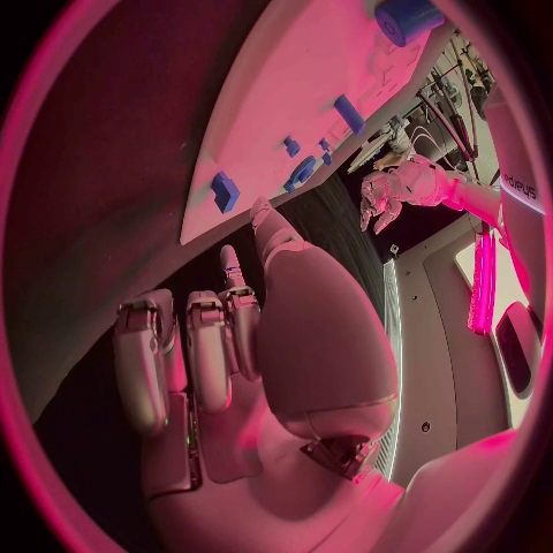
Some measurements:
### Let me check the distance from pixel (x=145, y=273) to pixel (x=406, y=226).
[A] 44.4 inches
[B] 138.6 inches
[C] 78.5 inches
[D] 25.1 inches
[B] 138.6 inches

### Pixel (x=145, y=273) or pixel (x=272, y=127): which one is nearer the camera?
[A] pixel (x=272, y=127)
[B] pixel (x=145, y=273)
[A] pixel (x=272, y=127)

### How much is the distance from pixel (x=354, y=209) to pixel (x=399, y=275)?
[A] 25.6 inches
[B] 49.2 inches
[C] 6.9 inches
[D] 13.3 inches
[B] 49.2 inches

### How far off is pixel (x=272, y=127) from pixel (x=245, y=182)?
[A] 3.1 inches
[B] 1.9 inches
[A] 3.1 inches

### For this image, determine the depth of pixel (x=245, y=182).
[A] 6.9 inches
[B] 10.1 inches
[A] 6.9 inches

